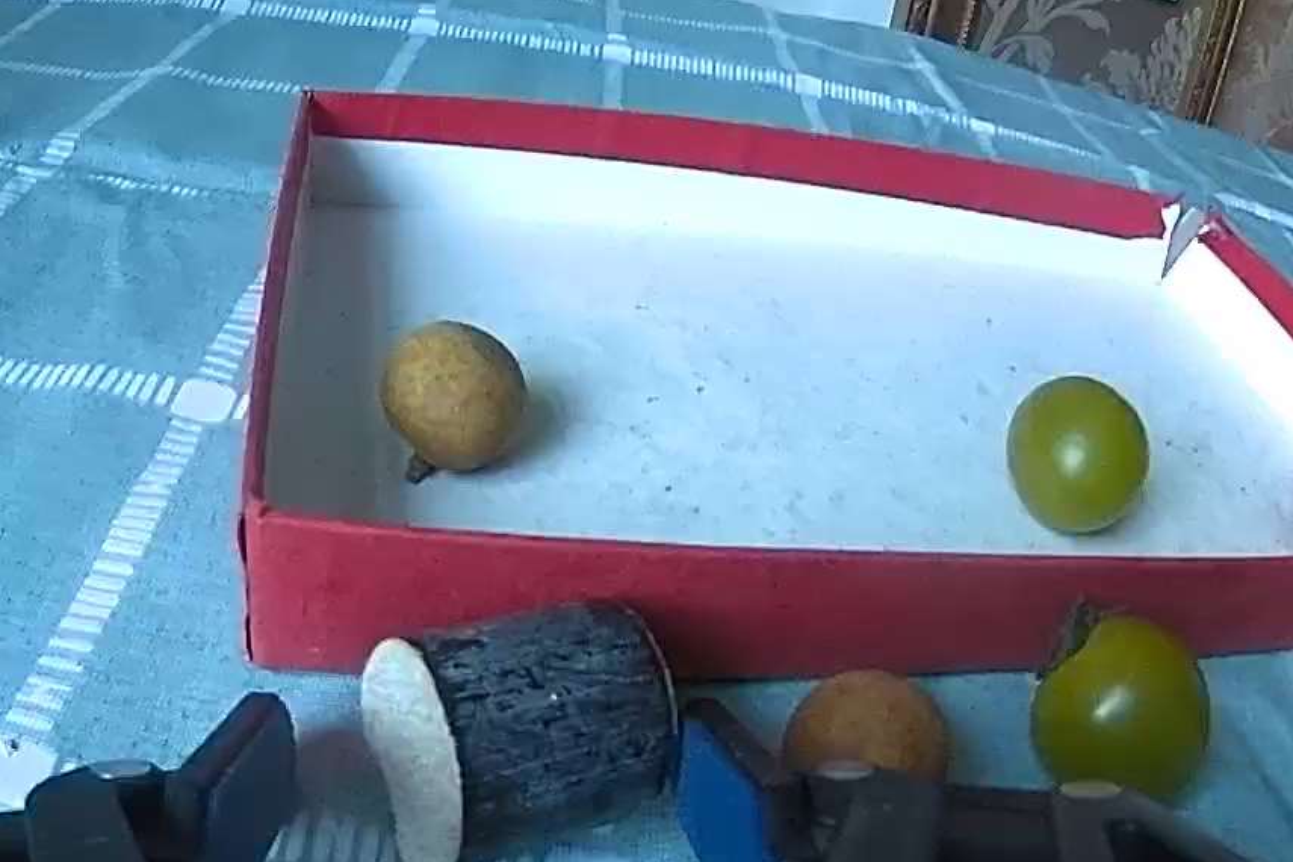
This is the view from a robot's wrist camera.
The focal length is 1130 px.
1. Of the dark cut cylinder at (524,726) and the green fruit at (1079,446), how many sit further left in the photo than the green fruit at (1079,446): none or one?
[A] none
[B] one
B
2. Someone meant to say 'the right one' of the dark cut cylinder at (524,726) and the green fruit at (1079,446), as the camera sees them, but said 'the left one' by mistake. Which did they intend, the green fruit at (1079,446) or the dark cut cylinder at (524,726)?
[A] the green fruit
[B] the dark cut cylinder
A
